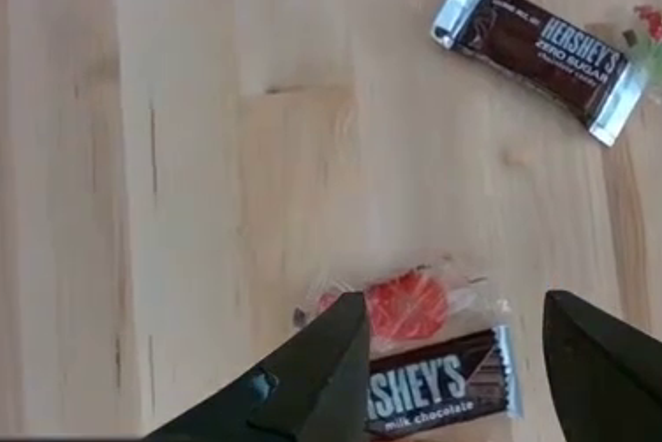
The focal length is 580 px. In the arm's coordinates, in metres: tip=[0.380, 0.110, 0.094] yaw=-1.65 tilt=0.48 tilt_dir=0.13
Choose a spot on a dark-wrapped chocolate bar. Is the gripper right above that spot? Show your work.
Dark-wrapped chocolate bar: pixel (495, 27)
Where the gripper would land: (474, 308)
Error right in the picture ≈ 0.008 m
Error up in the picture ≈ 0.100 m
Picture right, in the arm's axes = (cos(yaw), sin(yaw)) = (cos(-1.65), sin(-1.65)) = (-0.079, -0.997)
Picture up, in the arm's axes = (-sin(yaw), cos(yaw)) = (0.997, -0.079)
Move = error right × picture right + error up × picture up = 0.008 × (-0.079, -0.997) + 0.100 × (0.997, -0.079) = (0.099, -0.016) m
New position = tip + move = (0.380, 0.110) + (0.099, -0.016) = (0.479, 0.094) m
Length of the move = √(0.099² + (-0.016)²) = 0.100 m
Lined up (within 0.02 m)? 0.100 ≥ 0.02, so no
